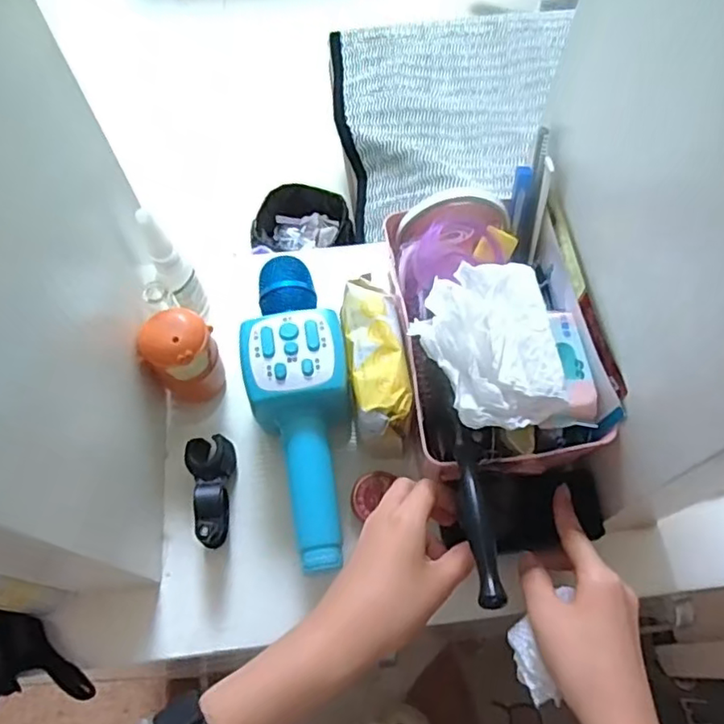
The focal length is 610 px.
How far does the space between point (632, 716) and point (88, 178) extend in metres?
0.48

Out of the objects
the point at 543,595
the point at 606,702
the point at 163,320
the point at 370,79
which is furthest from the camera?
the point at 370,79

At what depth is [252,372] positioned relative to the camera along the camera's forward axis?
1.400ft

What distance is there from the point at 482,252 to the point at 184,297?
0.800 ft

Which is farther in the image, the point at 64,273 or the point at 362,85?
the point at 362,85

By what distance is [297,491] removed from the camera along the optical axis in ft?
1.38

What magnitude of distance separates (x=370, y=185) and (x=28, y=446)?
2.909 ft

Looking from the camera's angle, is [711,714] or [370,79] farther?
[370,79]

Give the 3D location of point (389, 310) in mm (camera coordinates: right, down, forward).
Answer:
(20, -37, 444)

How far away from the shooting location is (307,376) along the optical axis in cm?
42.6

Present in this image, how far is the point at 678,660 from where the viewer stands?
107.6 cm

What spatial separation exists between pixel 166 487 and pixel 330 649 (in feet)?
0.71

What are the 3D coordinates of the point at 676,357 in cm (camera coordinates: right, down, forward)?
(20.2, -0.3, 38.4)

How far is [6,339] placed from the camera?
45.8 cm

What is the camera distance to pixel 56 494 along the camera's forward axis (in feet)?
1.81

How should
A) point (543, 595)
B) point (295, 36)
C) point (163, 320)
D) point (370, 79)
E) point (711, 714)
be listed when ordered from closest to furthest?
point (543, 595) < point (163, 320) < point (711, 714) < point (370, 79) < point (295, 36)

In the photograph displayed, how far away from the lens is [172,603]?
0.43 meters

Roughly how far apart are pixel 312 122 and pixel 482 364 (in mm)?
2290

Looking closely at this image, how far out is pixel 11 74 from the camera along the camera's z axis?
356 mm

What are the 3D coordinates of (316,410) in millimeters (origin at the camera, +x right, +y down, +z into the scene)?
(-32, 34, 433)

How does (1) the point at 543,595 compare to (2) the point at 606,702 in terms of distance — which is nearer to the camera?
(2) the point at 606,702

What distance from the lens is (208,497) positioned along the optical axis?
17.03 inches

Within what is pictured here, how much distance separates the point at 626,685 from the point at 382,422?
0.21m
